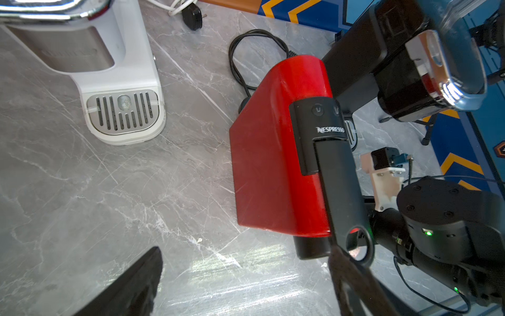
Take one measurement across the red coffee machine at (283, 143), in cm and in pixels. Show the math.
Real size ≈ 19.0 cm
Edges: (266, 75), (312, 257)
Size in the image = √((312 − 266)² + (257 − 75)²) = 188 px
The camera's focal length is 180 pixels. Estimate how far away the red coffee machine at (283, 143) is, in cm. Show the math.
Distance from the camera = focal length × real size / size in the image = 180 × 19.0 / 188 = 18.2 cm
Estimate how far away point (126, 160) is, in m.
0.294
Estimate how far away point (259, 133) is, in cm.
23.4
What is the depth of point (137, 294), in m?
0.073
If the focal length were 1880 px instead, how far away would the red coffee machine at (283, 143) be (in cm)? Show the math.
Distance from the camera = focal length × real size / size in the image = 1880 × 19.0 / 188 = 190.0 cm
